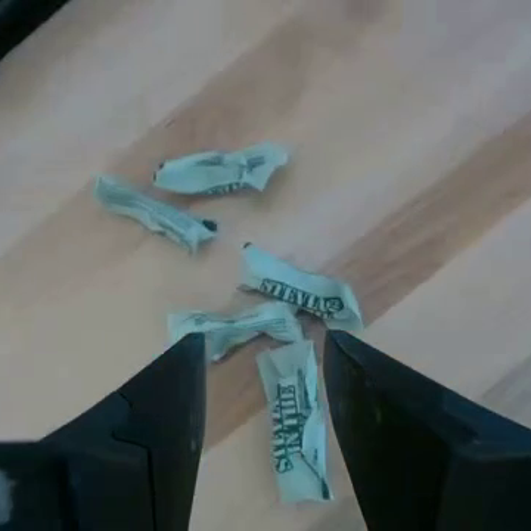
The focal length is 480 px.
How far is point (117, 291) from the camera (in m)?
0.214
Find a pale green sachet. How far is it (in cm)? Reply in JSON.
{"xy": [168, 221], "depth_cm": 20.3}
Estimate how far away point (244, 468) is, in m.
0.186
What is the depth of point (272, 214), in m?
0.206
